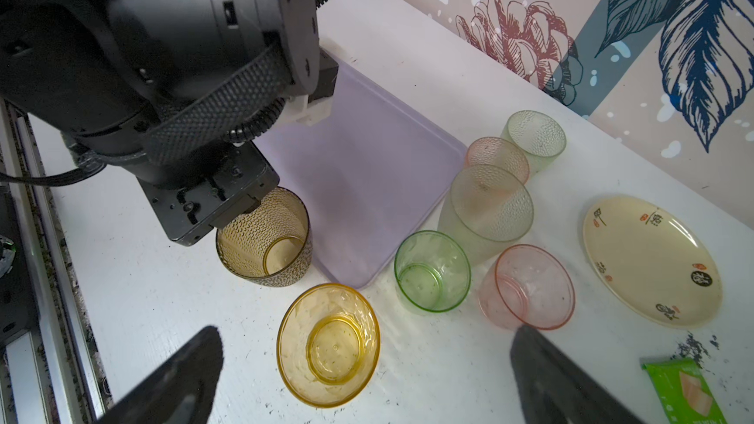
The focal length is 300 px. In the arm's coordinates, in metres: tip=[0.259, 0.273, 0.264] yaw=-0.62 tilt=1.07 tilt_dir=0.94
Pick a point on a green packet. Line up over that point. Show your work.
Green packet: at (684, 403)
Where the gripper would land: (360, 373)
Offset right in the picture ≈ 0.311 m
Offset up in the picture ≈ -0.026 m
Picture right, in the arm's axes = (cos(yaw), sin(yaw)) = (cos(-0.62), sin(-0.62)) = (0.814, -0.581)
Picture up, in the arm's axes = (-sin(yaw), cos(yaw)) = (0.581, 0.814)
Move = offset right × picture right + offset up × picture up = 0.311 × (0.814, -0.581) + (-0.026) × (0.581, 0.814) = (0.238, -0.202) m
Goal = tip + move = (0.259, 0.273) + (0.238, -0.202) = (0.497, 0.071) m
Distance to move = √(0.238² + (-0.202)²) = 0.312 m
Lined up before the move (within 0.02 m)? 0.312 ≥ 0.02, so no
